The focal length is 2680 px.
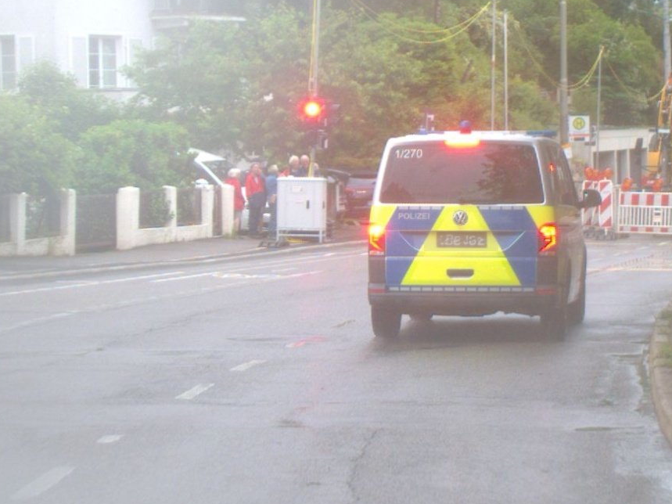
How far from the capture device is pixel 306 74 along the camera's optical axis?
6163 centimetres

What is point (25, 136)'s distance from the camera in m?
44.0

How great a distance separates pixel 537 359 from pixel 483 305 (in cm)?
191

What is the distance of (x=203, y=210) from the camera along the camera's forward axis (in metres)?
53.5

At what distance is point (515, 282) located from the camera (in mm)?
24518

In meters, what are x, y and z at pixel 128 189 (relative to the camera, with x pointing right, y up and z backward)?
(-3.93, 1.18, -50.83)

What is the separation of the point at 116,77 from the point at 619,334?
44461 millimetres

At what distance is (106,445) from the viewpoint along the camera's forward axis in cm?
1528

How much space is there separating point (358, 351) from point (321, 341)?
3.11 feet

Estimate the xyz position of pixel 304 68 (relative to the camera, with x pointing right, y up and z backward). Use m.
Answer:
(-0.72, 4.20, -61.74)

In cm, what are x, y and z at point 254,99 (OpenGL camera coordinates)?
(-188, 351, -6190)

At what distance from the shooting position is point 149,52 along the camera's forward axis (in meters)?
70.8

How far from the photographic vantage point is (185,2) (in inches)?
2844

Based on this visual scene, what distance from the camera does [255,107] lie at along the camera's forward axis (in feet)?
203

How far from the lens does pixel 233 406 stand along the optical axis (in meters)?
18.0
